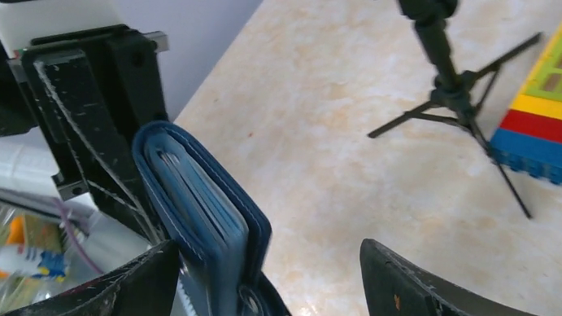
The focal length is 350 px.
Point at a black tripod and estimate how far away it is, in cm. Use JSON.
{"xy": [429, 26], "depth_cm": 23.9}
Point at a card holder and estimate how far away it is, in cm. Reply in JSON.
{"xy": [215, 221], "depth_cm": 13.4}
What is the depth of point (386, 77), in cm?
44.1
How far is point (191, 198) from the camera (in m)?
0.14
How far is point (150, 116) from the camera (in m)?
0.19
